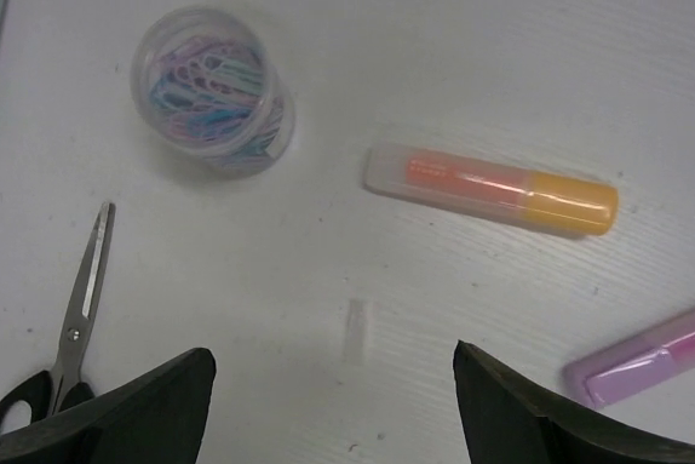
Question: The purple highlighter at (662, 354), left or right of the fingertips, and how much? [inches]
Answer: right: 6 in

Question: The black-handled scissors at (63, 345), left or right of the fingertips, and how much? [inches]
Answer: left: 6 in

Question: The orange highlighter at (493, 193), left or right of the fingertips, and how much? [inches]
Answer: right: 3 in

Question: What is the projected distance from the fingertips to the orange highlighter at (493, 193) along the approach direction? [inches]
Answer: roughly 4 in

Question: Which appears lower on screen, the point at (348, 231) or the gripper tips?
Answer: the gripper tips

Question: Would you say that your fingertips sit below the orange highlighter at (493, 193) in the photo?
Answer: yes

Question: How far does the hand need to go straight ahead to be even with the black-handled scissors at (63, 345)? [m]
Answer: roughly 0.06 m

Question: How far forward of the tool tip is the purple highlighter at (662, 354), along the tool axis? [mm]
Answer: roughly 38 mm

